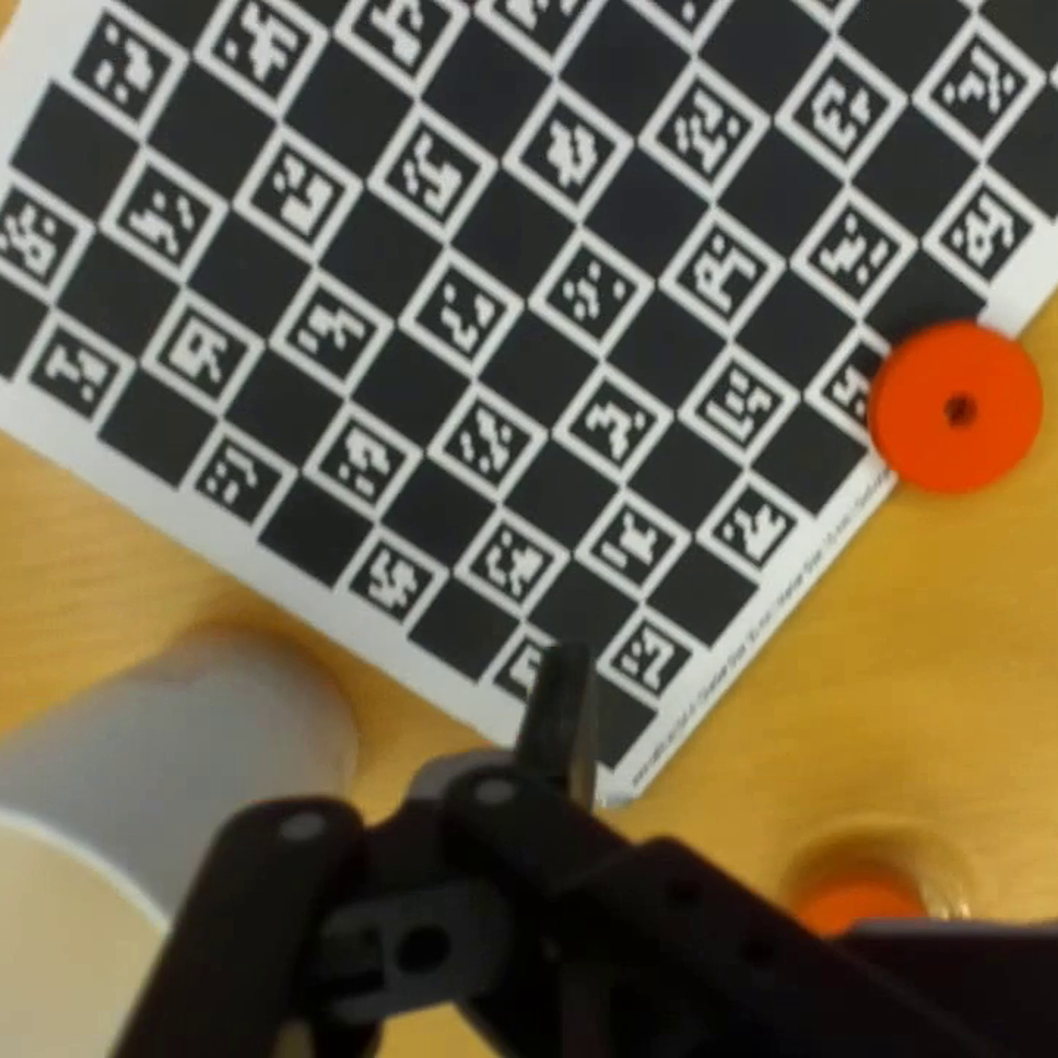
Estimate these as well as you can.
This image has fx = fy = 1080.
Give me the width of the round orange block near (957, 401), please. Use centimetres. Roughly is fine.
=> 4 cm
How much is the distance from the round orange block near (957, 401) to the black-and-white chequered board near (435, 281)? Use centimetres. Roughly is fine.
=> 11 cm
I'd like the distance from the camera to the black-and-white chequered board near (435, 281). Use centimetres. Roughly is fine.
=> 23 cm
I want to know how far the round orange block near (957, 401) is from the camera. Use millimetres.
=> 234 mm
